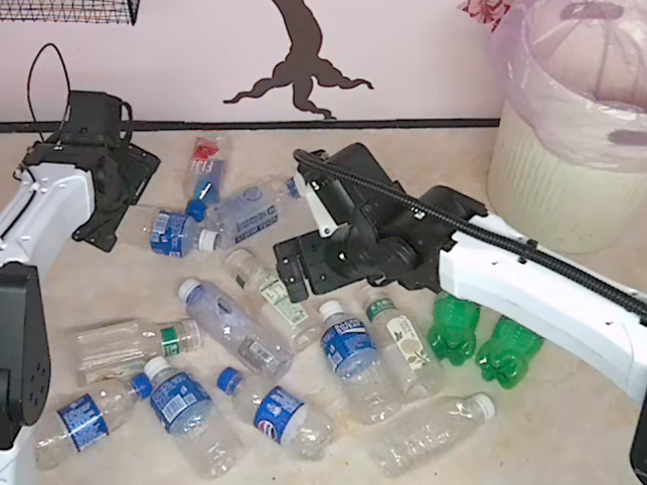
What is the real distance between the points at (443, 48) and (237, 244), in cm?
46.4
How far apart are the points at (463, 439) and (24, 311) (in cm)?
58.4
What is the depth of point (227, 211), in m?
1.056
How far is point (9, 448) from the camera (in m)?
0.562
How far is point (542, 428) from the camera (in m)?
0.911
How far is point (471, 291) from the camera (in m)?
0.589
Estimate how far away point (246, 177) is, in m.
1.158
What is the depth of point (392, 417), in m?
0.898
